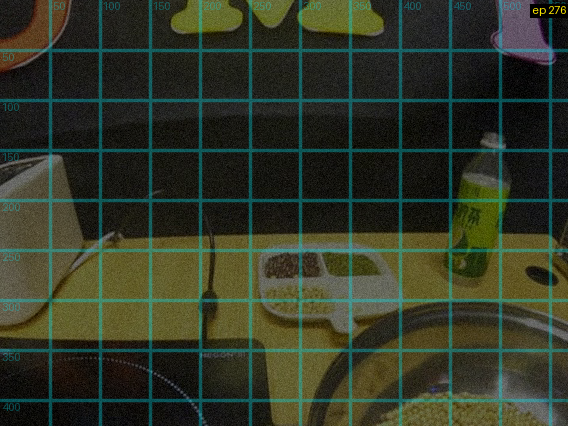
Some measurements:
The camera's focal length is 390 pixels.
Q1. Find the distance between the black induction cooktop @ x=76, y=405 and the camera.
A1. about 196 millimetres

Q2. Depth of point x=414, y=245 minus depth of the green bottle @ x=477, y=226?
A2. about 137 millimetres

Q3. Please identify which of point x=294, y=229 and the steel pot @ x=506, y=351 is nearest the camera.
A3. the steel pot @ x=506, y=351

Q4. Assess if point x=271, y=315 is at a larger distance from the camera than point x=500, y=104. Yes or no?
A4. no

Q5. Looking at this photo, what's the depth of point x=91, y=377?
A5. about 224 millimetres

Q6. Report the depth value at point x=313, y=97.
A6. about 593 millimetres

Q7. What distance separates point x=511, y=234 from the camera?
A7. about 582 millimetres

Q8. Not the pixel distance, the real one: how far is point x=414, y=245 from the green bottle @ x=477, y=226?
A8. about 145 millimetres

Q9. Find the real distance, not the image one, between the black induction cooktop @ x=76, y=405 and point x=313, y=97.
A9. about 564 millimetres

